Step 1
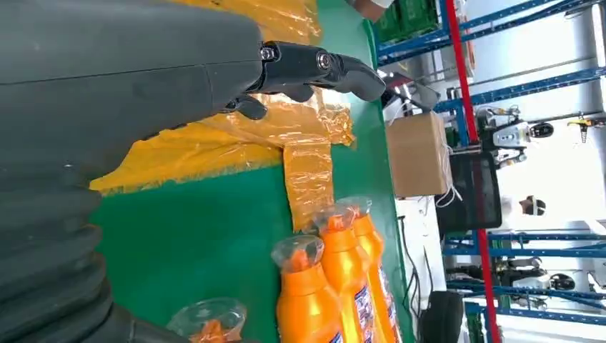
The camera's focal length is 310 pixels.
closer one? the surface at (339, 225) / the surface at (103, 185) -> The surface at (103, 185) is closest.
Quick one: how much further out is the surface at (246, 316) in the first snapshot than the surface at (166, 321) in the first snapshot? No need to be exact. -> by 8 cm
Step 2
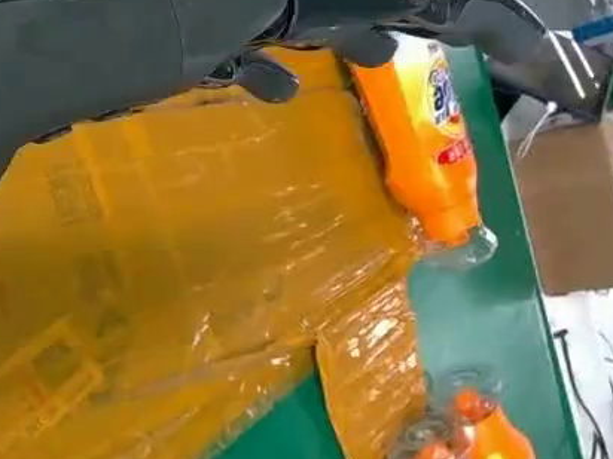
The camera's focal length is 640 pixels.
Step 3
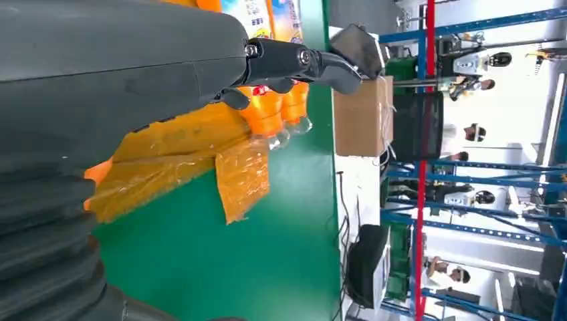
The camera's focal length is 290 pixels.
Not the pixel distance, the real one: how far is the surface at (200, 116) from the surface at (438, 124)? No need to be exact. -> They're about 189 cm apart.
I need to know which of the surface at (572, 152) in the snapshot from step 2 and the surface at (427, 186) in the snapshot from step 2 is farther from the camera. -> The surface at (572, 152) in the snapshot from step 2 is the farther one.
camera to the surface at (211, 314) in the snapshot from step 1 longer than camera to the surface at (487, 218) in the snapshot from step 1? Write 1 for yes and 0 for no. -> 0
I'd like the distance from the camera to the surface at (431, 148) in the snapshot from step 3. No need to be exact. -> Around 194 cm.
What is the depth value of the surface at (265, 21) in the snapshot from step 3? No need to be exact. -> Estimated at 37 cm.
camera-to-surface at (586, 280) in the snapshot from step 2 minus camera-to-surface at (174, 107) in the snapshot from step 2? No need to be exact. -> About 42 cm further away.
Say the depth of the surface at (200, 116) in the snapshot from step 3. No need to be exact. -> Close to 39 cm.
